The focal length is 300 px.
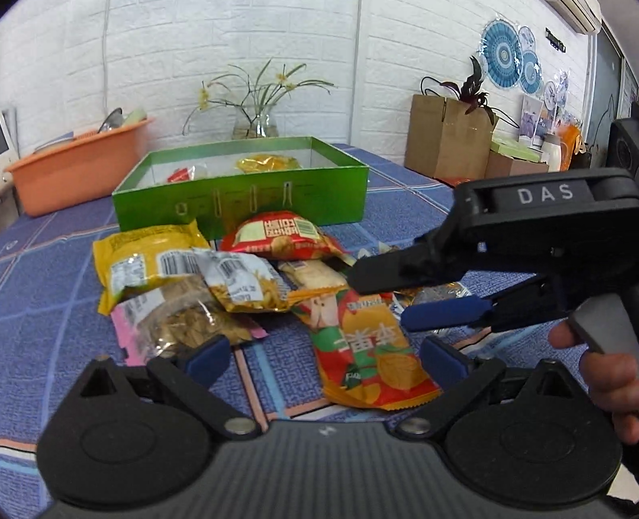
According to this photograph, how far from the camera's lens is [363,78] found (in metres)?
0.733

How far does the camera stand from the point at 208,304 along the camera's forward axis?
181 mm

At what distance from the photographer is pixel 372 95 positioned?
774 millimetres

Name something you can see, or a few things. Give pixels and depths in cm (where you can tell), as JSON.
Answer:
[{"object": "yellow pack", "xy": [266, 163], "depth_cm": 35.2}, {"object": "red pack", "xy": [180, 175]}, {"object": "bench", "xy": [47, 280]}]

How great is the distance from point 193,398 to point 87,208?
503 mm

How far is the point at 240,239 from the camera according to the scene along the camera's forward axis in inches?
9.63

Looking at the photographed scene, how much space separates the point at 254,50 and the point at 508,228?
758 millimetres

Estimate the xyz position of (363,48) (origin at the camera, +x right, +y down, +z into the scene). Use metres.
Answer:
(0.116, -0.591, 0.682)

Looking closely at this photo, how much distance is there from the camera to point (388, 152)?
896 millimetres

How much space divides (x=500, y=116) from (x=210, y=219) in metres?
1.236

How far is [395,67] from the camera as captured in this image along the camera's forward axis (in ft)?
2.452

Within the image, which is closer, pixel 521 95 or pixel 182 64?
pixel 182 64

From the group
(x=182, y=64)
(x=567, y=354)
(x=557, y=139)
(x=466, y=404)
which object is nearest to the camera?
(x=466, y=404)

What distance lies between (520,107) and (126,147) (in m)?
1.453

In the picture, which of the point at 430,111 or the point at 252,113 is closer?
the point at 252,113

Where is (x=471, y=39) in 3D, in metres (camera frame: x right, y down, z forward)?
(0.536, -0.800, 0.755)

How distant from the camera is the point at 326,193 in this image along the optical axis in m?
0.320

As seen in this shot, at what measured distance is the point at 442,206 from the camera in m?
0.423
